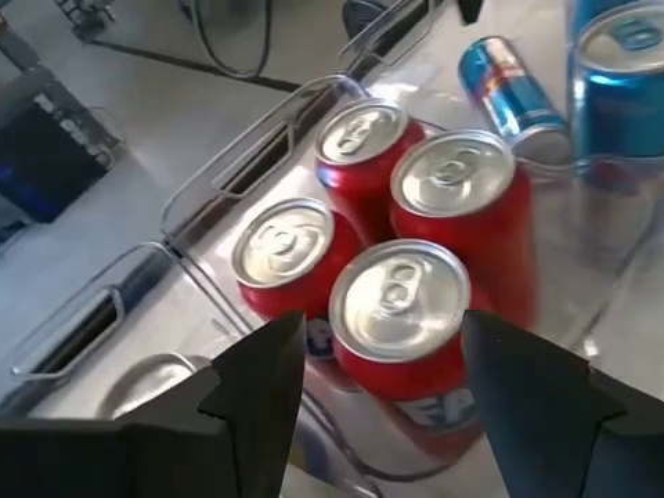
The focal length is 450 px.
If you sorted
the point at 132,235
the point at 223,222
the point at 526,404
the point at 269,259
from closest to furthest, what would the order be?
the point at 526,404, the point at 269,259, the point at 223,222, the point at 132,235

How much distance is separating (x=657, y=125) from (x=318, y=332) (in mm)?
187

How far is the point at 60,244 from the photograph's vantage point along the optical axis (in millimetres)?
2494

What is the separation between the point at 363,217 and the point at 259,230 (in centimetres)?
5.7

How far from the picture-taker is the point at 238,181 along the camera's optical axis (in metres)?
0.470

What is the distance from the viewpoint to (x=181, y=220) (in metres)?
0.456

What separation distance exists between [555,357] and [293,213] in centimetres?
16.5

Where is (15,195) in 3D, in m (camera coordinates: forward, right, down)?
(2.462, -1.697, -0.286)

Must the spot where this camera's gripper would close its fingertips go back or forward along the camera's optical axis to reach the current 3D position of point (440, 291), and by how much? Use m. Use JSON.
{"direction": "forward", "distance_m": 0.058}

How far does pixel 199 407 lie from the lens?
6.1cm

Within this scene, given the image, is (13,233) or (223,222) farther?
(13,233)

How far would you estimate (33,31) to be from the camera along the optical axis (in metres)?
4.240

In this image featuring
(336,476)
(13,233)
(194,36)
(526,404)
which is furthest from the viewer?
(194,36)

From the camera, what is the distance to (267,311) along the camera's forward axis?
0.211 m

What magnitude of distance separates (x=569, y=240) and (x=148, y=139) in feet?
9.682

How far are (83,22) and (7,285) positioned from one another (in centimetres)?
302.7

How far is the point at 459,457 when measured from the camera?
23.8 centimetres

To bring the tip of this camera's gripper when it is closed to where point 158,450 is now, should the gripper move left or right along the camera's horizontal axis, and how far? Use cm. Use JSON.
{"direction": "left", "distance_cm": 3.0}

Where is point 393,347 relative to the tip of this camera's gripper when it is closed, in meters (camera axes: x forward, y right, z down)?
(0.052, 0.008, 0.016)

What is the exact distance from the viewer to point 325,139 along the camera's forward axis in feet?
0.851

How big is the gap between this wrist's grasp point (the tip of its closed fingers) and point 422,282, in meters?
0.067

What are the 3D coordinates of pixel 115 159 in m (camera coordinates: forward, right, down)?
(2.858, -1.354, -0.559)

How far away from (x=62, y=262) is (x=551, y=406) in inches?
106.77

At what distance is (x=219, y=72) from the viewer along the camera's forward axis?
3.031 m

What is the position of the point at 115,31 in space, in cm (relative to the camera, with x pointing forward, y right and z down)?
(429.6, -203.8, -205.5)

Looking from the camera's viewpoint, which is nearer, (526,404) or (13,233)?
(526,404)

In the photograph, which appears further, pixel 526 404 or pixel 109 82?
pixel 109 82
